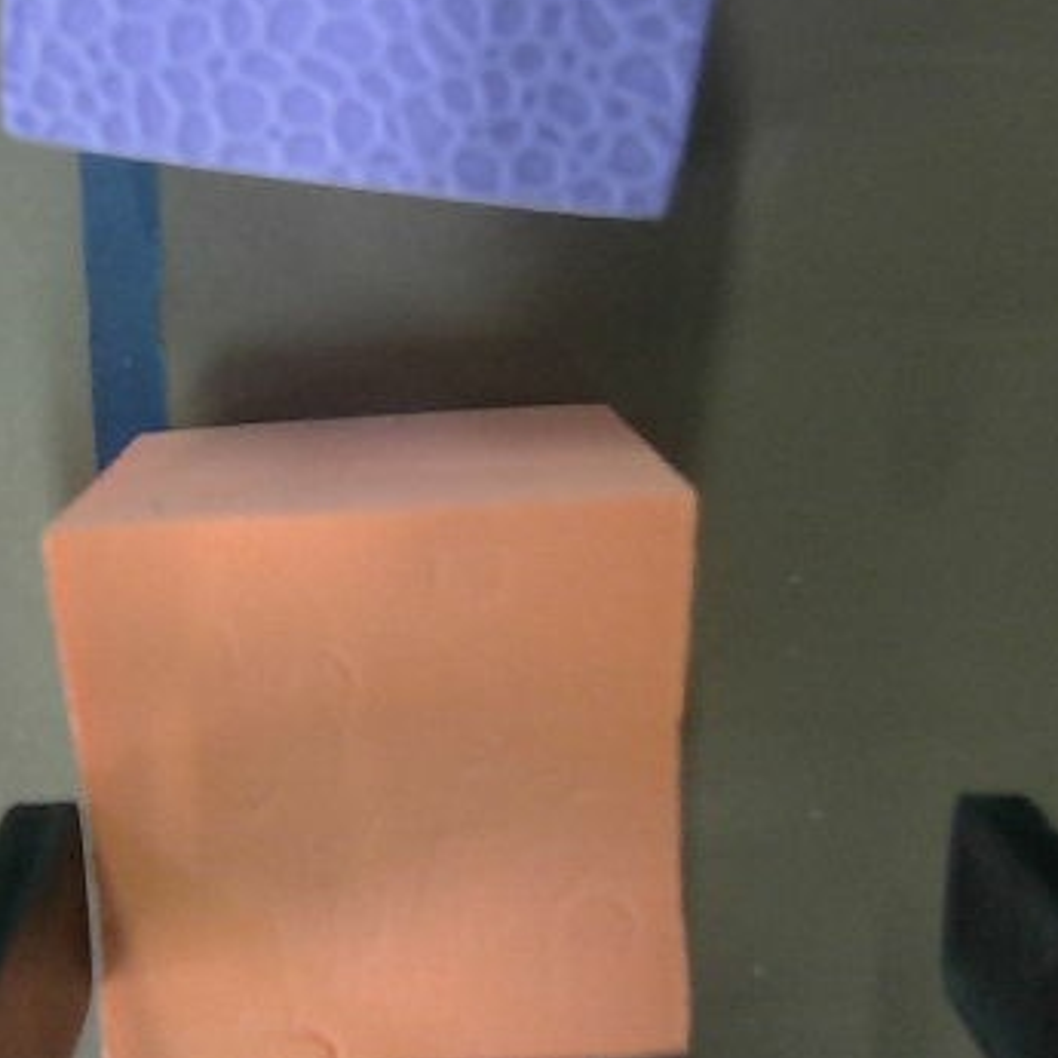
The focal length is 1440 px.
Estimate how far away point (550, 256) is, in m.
0.189
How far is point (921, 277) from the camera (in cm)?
18.9
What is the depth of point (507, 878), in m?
0.140
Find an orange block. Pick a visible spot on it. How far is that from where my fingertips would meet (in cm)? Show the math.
Where the fingertips would meet: pixel (515, 833), depth ≈ 15.9 cm
Orange block: pixel (375, 651), depth ≈ 13.5 cm
Forward = object depth - fingertip depth = 13.5 - 15.9 = -2.4 cm
Right of the fingertips ≈ -1.5 cm
Down from the fingertips ≈ -2.3 cm
Distance = sqrt(forward^2 + right^2 + down^2) = sqrt((-2.4)^2 + (-1.5)^2 + (-2.3)^2) = 3.6 cm
